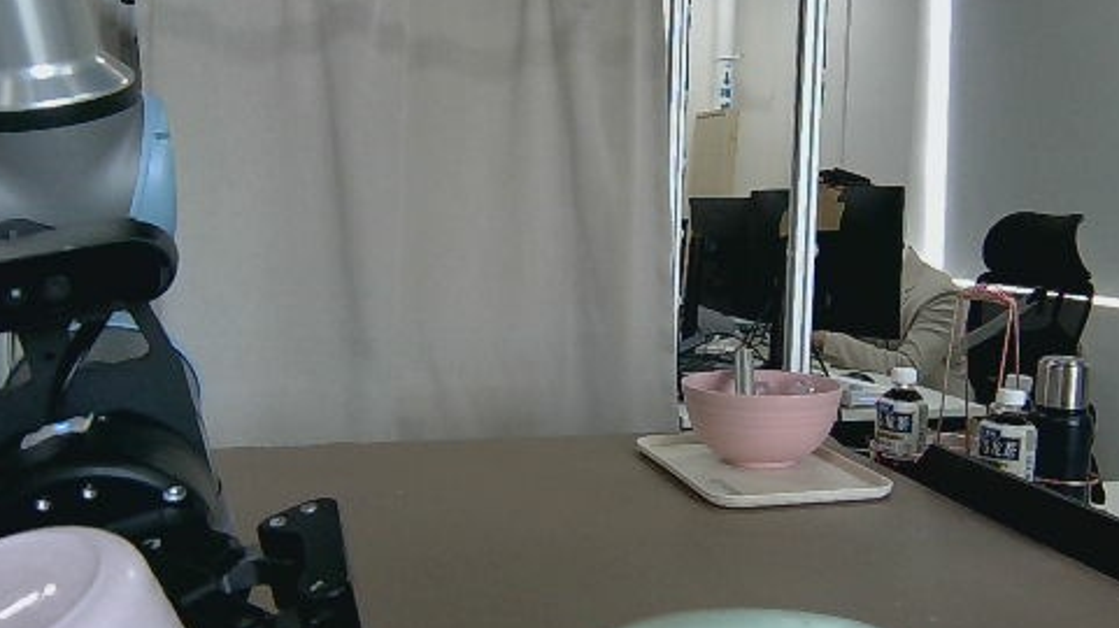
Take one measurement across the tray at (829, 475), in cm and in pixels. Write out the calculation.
True size ≈ 25.0 cm
Edges: (667, 468), (890, 479)
Size in the image = √((890 − 667)² + (479 − 468)²) = 223 px
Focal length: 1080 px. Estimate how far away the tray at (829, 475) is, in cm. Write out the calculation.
Distance = focal length × true size ÷ size in the image = 1080 × 25.0 ÷ 223 = 121.1 cm
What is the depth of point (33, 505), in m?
0.286
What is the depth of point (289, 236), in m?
1.858
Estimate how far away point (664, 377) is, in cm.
206.7
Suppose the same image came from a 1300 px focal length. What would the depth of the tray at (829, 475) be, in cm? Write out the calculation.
Distance = focal length × true size ÷ size in the image = 1300 × 25.0 ÷ 223 = 145.7 cm
